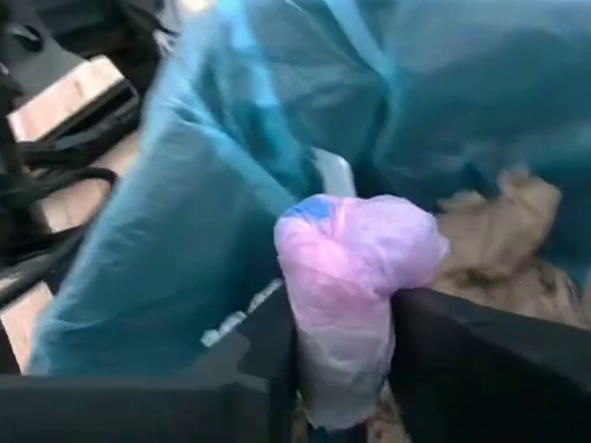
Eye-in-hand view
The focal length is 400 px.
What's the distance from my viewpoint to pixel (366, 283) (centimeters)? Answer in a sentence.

The z-distance from the camera to pixel (366, 283) is 7.9 cm.

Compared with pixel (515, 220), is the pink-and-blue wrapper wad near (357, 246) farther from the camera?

nope

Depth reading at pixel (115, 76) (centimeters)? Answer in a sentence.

Measured from the camera, pixel (115, 76) is 52.5 cm away.

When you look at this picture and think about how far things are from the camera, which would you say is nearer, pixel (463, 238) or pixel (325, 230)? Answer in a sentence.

Comparing pixel (463, 238) with pixel (325, 230), the nearer to the camera is pixel (325, 230).

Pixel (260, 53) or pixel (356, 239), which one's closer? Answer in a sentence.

Measured from the camera, the closer of pixel (356, 239) and pixel (260, 53) is pixel (356, 239).

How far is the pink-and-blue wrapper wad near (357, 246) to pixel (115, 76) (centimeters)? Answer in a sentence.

The distance separating the pink-and-blue wrapper wad near (357, 246) and pixel (115, 76) is roughly 54.6 cm.

